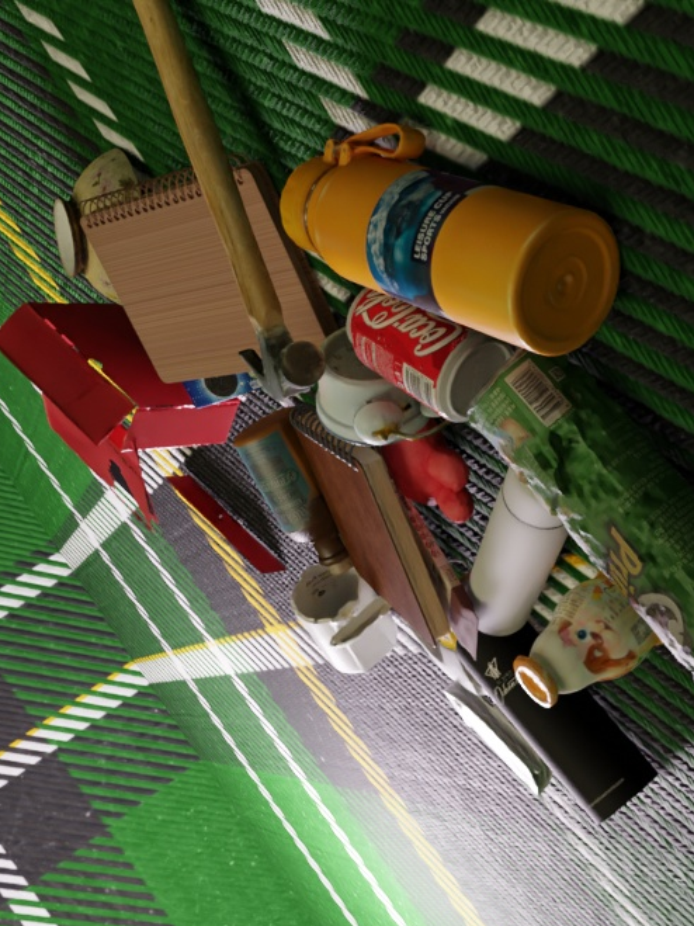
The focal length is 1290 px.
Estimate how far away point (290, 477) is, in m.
1.140
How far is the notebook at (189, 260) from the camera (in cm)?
103.3
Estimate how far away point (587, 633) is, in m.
0.774
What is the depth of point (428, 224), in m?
0.695
